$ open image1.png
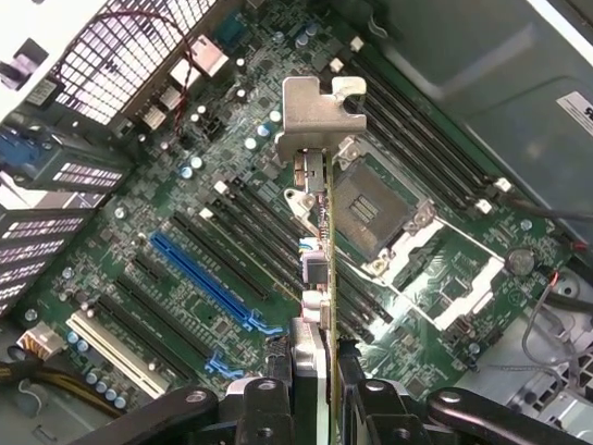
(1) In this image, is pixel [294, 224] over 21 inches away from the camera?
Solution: No.
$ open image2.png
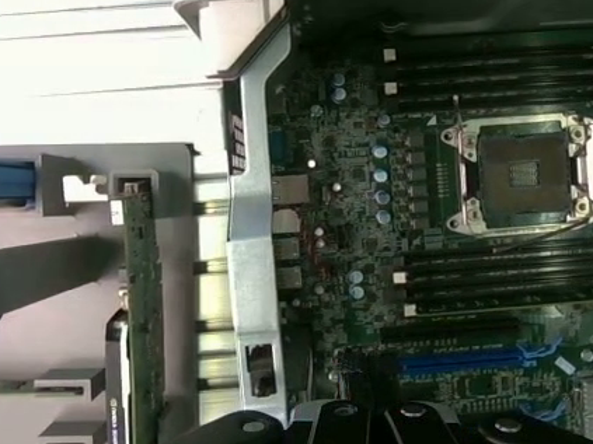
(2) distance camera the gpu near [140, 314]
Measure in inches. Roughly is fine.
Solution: 12 inches.
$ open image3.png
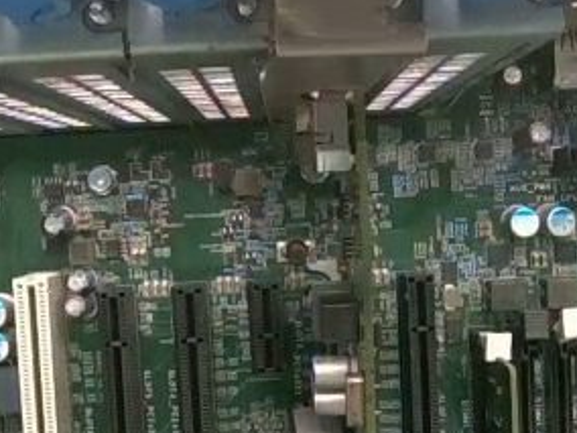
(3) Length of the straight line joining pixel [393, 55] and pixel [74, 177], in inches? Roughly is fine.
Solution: 5 inches.
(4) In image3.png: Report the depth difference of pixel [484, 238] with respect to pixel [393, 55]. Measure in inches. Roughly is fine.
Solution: 4 inches.
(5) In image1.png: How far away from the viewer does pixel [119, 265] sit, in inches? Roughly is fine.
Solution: 12 inches.
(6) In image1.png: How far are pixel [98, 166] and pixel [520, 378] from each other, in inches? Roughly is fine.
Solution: 14 inches.
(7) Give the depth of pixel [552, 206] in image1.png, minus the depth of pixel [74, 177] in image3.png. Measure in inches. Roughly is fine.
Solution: 4 inches.
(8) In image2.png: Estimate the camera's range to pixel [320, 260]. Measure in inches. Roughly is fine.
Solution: 14 inches.
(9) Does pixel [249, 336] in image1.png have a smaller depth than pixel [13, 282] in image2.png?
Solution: No.
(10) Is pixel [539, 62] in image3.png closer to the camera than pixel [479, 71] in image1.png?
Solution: Yes.
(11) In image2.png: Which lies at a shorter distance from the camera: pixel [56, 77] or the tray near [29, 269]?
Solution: The tray near [29, 269].
